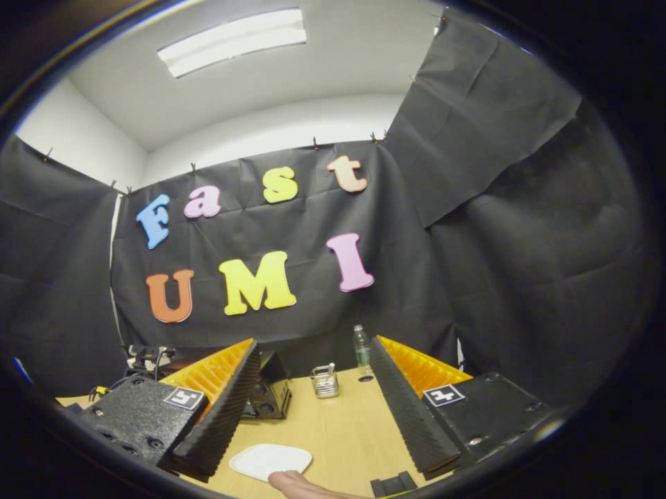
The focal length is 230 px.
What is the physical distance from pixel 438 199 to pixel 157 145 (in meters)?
3.240

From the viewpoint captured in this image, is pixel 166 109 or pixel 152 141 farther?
pixel 152 141

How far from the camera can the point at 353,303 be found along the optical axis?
0.994 meters

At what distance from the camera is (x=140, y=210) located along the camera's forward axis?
1073 mm

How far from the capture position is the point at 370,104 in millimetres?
2190

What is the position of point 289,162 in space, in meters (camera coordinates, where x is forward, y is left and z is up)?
(1.303, 0.262, 0.627)

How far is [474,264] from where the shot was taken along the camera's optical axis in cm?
75.6

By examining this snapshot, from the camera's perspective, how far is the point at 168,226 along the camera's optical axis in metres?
1.083

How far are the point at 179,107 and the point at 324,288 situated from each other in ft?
9.100

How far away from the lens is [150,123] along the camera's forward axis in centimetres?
156.4

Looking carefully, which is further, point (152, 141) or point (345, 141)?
point (152, 141)

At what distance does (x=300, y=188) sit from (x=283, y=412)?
1200mm

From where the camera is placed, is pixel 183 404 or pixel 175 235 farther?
pixel 175 235

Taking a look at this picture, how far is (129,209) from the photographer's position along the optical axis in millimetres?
1052

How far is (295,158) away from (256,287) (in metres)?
0.934

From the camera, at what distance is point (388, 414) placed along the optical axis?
0.383m

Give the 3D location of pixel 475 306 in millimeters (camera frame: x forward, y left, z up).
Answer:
(752, -590, -257)

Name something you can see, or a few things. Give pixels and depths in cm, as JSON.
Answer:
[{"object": "small bottle", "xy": [361, 350], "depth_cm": 70.9}]
